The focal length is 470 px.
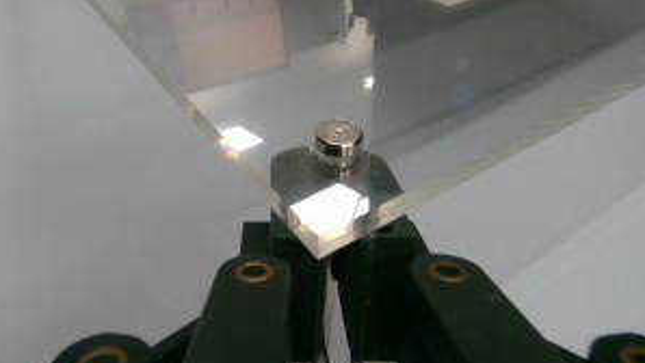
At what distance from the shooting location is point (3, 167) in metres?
0.132

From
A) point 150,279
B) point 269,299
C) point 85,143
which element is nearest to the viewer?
point 269,299

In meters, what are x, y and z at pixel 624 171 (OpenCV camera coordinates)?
(0.111, -0.004, 0.185)

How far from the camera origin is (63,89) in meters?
0.154

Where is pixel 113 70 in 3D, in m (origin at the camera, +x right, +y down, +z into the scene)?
(-0.077, -0.041, 0.164)

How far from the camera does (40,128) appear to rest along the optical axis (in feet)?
0.470

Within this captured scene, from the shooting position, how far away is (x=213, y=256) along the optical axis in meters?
0.130

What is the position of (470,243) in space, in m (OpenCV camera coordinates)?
(0.045, 0.019, 0.151)

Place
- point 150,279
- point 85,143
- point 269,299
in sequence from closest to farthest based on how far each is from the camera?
point 269,299 → point 150,279 → point 85,143

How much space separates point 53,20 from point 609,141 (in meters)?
0.224

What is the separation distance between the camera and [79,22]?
176 mm

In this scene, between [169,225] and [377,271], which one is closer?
[377,271]

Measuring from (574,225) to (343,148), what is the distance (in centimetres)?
11.1

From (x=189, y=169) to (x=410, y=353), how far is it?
0.093 meters

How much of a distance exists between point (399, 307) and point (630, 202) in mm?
135

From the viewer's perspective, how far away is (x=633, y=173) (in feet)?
0.607

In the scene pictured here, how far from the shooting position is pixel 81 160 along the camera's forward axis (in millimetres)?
139

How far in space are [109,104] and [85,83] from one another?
0.014 m

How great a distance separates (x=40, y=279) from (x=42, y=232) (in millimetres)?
14

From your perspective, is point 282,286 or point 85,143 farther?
point 85,143

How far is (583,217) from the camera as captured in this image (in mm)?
167

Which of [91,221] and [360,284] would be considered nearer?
[360,284]

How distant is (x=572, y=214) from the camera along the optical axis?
0.547ft
